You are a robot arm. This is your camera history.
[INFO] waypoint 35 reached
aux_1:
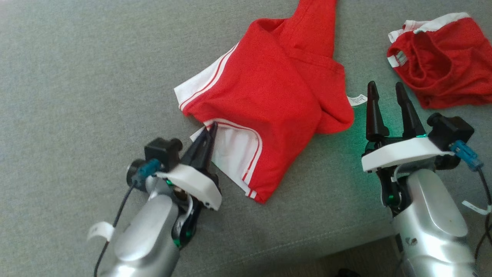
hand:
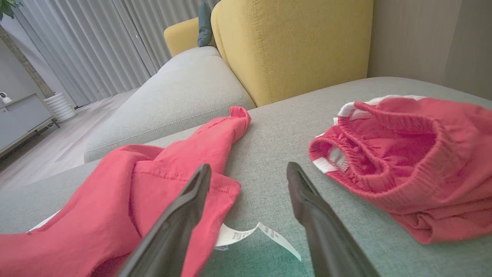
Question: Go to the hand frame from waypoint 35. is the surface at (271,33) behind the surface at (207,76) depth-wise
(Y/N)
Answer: N

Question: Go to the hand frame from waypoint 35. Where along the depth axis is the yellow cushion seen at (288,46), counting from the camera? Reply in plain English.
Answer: Depth: 435 mm.

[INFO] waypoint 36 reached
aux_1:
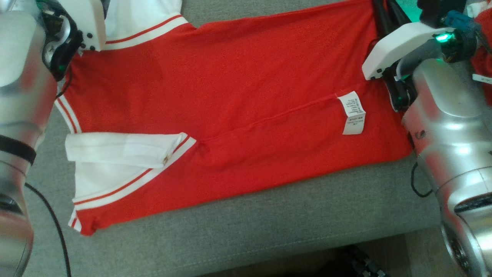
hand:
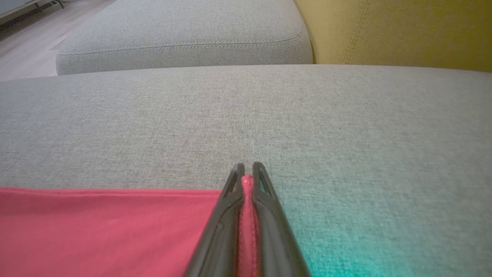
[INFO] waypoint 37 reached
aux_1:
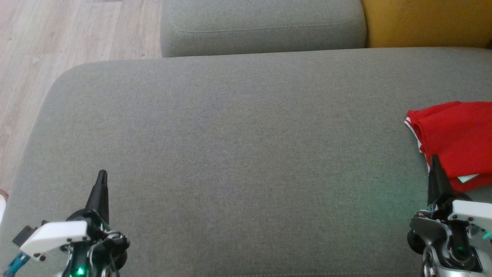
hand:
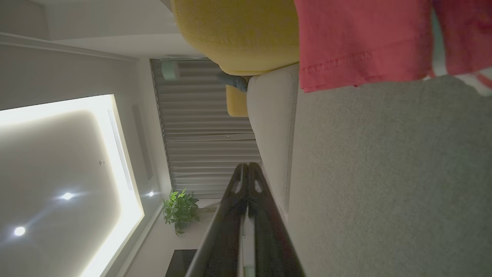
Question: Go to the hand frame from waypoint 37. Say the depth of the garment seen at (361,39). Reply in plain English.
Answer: It's 125 mm away.

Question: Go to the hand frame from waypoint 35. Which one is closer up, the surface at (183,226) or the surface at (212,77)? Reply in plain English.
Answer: The nearer one is the surface at (183,226).

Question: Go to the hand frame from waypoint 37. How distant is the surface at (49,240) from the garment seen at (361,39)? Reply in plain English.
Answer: About 3076 mm, straight-line.

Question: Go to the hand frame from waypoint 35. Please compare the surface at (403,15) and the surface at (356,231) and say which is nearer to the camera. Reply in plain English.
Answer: That would be the surface at (356,231).

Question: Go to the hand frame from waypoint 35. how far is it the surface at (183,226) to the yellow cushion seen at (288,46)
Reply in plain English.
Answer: Looks like 472 mm.

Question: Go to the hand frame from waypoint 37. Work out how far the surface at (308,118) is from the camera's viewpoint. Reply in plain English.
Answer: Roughly 309 mm.

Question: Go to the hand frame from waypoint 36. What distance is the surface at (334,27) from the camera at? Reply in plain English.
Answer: Its depth is about 319 mm.

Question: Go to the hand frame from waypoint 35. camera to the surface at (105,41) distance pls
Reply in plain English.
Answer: It's roughly 2917 mm from the lens.

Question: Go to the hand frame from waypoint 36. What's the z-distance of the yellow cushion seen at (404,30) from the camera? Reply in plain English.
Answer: Roughly 257 mm from the viewpoint.

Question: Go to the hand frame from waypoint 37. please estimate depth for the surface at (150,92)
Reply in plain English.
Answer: I'd say 3560 mm.

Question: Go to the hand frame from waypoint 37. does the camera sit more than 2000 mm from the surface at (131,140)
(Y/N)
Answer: Y

